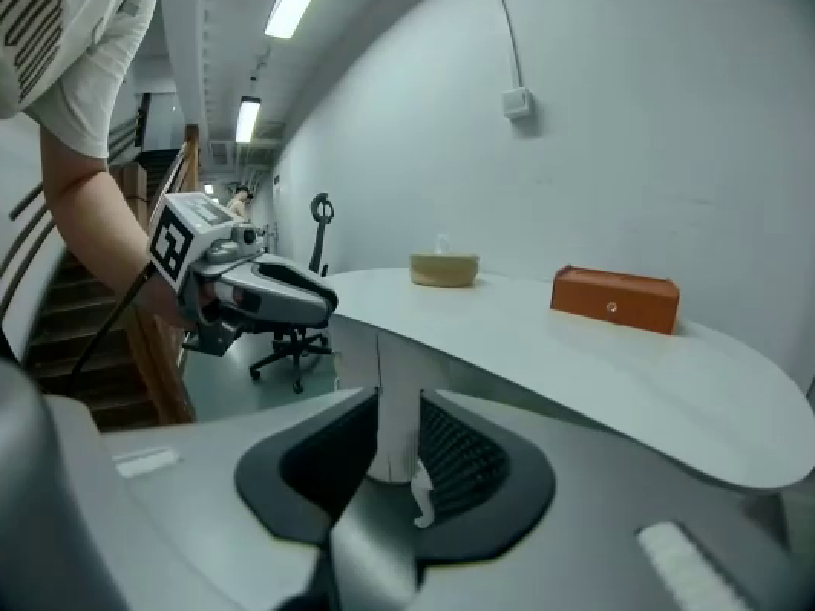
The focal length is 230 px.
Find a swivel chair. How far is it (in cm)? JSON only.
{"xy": [288, 345], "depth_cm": 149.3}
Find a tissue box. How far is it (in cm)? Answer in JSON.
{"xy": [441, 267], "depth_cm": 66.2}
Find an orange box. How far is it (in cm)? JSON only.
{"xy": [615, 299], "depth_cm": 34.9}
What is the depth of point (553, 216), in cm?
62.9
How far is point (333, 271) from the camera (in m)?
2.026
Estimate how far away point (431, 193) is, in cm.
100.1
